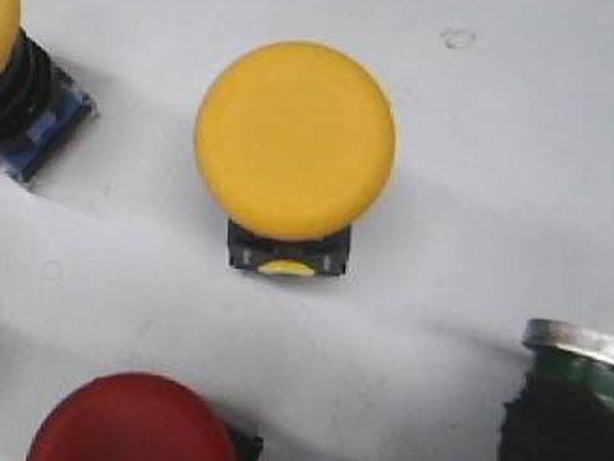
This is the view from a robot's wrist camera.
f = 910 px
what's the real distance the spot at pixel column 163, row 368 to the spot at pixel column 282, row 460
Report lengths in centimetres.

around 3.9 cm

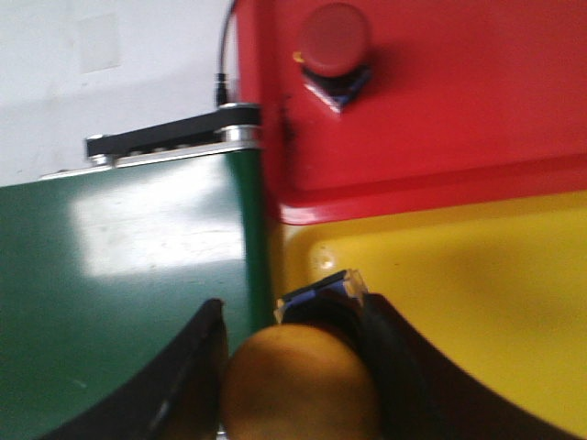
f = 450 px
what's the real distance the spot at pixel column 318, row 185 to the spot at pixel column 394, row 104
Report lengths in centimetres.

around 7.4 cm

